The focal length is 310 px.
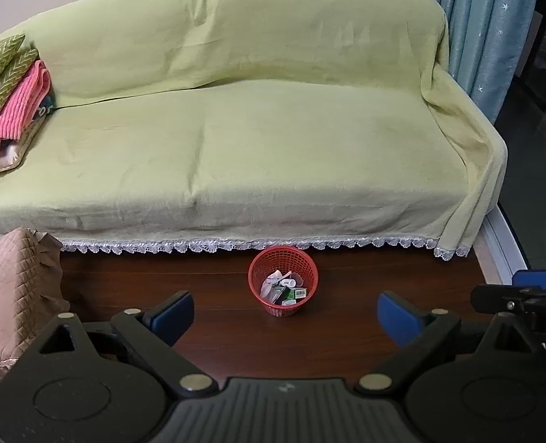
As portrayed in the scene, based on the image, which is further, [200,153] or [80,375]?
[200,153]

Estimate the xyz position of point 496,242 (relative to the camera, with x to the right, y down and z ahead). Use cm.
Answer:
(100.8, 8.6, 112.9)

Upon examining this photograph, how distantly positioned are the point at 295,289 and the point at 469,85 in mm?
1008

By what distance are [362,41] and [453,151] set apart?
514mm

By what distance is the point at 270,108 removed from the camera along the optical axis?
1.021 metres

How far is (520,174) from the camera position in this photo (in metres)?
1.108

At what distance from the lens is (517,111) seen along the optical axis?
116.0 cm

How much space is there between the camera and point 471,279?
1057 millimetres

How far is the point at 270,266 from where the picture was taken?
1.067 meters

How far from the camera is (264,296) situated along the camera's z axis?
995mm

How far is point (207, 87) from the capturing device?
1096mm

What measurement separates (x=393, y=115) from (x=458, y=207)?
1.318 ft

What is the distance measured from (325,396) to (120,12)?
110.9 centimetres

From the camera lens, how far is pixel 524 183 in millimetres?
1085

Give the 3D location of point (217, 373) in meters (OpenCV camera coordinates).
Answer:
(-0.179, 0.473, 0.871)

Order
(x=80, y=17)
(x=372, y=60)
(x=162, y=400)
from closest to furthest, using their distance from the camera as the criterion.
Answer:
(x=162, y=400), (x=80, y=17), (x=372, y=60)

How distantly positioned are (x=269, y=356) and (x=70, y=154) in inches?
37.59

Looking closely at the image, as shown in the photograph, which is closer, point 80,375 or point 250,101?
point 80,375

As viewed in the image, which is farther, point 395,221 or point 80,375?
point 395,221

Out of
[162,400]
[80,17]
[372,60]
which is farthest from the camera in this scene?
[372,60]

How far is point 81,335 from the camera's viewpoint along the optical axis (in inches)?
2.97

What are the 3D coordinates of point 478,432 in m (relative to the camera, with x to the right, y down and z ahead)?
(0.038, 0.040, 0.038)

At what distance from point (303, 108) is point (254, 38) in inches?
12.06
